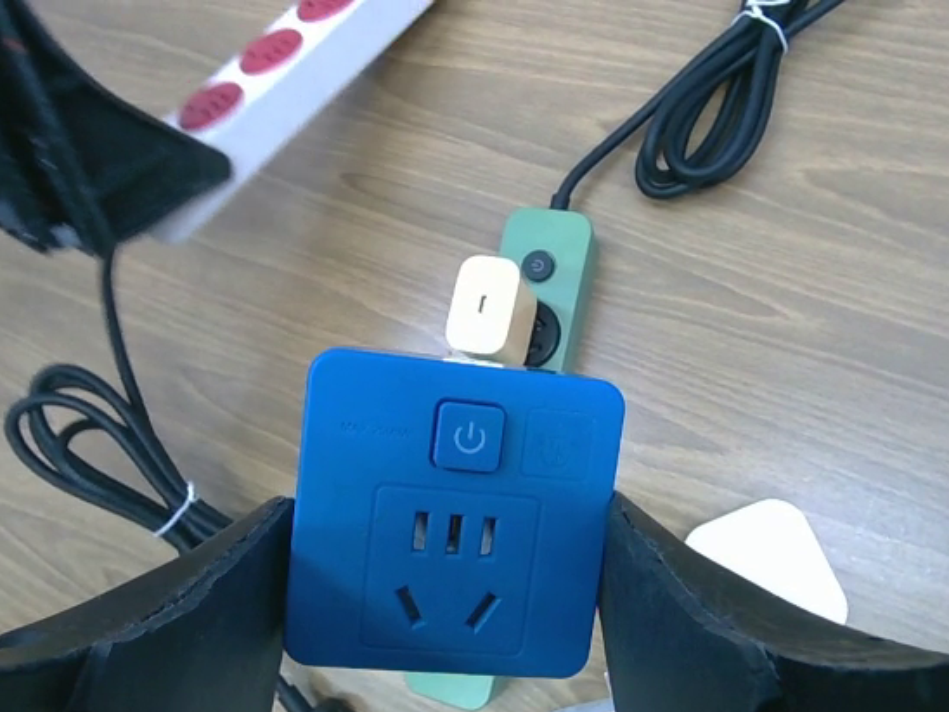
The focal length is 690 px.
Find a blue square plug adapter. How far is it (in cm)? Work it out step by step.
Position in the image: (458, 480)
Edges: (435, 671), (469, 364)
Size in the image = √((469 - 435)² + (671 - 364)²) = 309 px
Physical size ≈ 5.8 cm
Distance from the camera = focal length · physical size / size in the image = 690 · 5.8 / 309 = 13.0 cm
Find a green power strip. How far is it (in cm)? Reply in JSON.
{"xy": [555, 246], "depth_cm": 33.9}
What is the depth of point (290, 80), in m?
0.342
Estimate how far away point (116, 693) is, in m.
0.070
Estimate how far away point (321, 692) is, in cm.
37.2
